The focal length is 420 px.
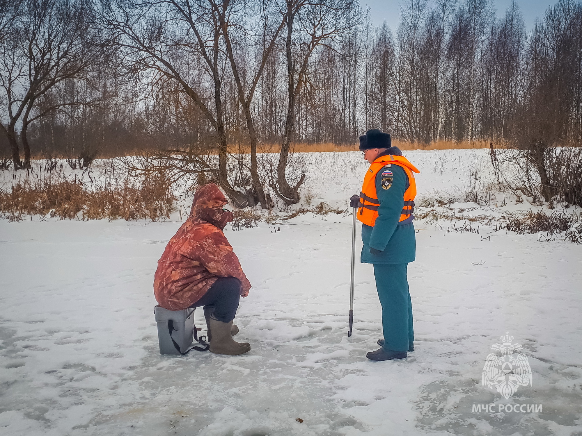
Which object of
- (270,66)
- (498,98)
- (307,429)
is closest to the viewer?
(307,429)

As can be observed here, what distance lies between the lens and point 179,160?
11734 millimetres

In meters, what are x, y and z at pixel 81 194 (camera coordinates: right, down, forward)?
(-6.07, -0.69, 12.13)

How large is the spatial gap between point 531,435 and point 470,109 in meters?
29.2

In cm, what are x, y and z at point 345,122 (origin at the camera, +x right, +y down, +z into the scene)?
(379, -663, 2909)

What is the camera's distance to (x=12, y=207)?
1238 centimetres

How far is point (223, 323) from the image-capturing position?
351 cm

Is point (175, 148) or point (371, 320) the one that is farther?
point (175, 148)

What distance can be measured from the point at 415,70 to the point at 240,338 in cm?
2678

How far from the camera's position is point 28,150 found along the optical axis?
21188 millimetres

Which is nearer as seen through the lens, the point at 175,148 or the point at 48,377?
the point at 48,377

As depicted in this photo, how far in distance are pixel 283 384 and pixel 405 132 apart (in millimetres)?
26117

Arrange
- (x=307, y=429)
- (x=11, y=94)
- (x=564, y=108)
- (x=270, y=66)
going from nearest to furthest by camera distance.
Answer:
(x=307, y=429)
(x=564, y=108)
(x=270, y=66)
(x=11, y=94)

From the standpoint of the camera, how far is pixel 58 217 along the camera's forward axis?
11.4 m

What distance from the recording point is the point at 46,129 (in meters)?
25.6

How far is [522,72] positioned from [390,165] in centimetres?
2825

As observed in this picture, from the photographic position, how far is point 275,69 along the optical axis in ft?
54.3

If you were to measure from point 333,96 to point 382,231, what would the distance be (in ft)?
90.0

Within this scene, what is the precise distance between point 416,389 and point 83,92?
90.0 ft

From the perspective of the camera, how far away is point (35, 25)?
20.3 metres

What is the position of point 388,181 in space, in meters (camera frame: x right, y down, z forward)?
(0.73, -0.28, 3.17)

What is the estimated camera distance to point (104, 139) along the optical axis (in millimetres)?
21281

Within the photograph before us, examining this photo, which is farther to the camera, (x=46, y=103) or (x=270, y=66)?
(x=46, y=103)
